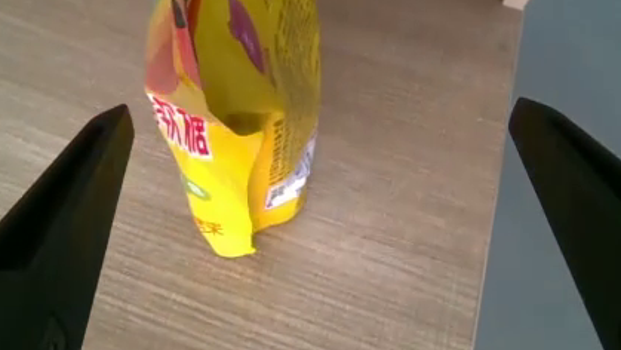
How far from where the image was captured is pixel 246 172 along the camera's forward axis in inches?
6.52

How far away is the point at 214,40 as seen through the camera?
11.1 centimetres

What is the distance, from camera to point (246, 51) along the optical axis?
12.1 cm

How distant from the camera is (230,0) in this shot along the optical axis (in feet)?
0.378

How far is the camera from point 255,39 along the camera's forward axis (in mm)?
128

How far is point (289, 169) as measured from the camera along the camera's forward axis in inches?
7.88

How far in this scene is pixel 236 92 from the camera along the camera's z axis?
12.0 centimetres

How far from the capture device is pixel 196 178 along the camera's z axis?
187 mm

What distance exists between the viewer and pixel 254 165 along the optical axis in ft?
0.529
